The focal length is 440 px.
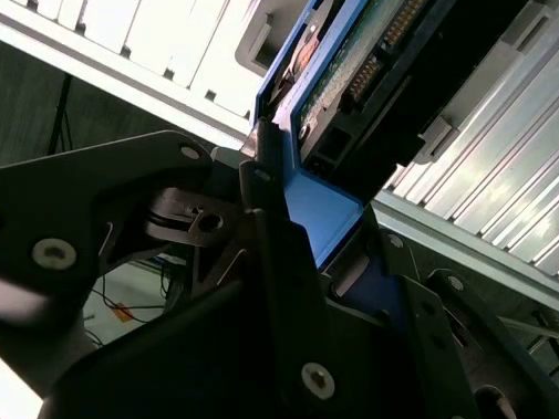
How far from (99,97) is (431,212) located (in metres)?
1.04

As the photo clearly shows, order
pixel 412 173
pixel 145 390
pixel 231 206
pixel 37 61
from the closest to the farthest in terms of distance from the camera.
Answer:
pixel 145 390 → pixel 231 206 → pixel 412 173 → pixel 37 61

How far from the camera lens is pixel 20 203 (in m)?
0.07

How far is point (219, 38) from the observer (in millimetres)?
361

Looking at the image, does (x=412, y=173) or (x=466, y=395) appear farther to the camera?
(x=412, y=173)

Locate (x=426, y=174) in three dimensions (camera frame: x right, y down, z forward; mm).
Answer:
(144, -35, 429)

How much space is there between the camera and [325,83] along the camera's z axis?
5.61 inches

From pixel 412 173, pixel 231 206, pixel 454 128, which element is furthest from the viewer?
pixel 412 173

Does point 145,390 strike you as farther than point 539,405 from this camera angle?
No

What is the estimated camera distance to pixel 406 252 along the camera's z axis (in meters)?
0.12

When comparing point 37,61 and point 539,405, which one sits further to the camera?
point 37,61

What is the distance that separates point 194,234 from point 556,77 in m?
0.39

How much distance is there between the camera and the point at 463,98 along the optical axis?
381 millimetres

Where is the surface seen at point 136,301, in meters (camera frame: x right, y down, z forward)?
(-0.477, 0.307, 1.459)

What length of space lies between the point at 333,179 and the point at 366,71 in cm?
3.2

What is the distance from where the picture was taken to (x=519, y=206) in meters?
0.45

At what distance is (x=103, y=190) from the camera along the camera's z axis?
84 mm

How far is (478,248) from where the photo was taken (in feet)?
1.57

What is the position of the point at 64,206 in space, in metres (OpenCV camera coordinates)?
(-0.038, -0.001, 0.076)

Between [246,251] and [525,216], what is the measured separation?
44.8 centimetres

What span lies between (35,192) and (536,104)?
42.6 cm

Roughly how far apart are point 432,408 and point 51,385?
2.31 inches

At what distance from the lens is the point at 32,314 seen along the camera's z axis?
6.4 centimetres
